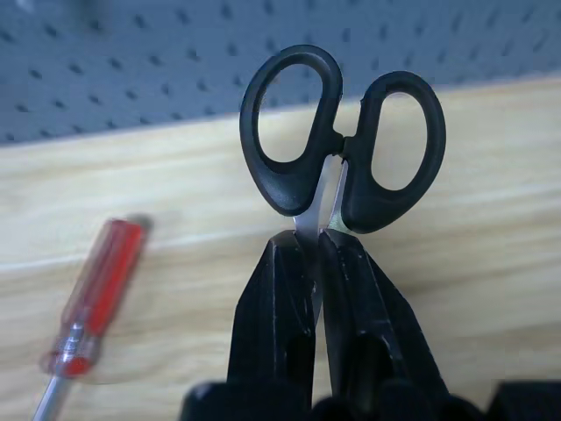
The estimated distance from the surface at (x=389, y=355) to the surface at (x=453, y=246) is 6 inches.
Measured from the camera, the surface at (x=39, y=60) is 8 inches away.
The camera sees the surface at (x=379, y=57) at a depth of 9 inches.
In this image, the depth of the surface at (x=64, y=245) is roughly 8 inches.
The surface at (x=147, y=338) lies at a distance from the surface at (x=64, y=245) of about 3 inches.
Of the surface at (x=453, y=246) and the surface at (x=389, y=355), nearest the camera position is the surface at (x=389, y=355).
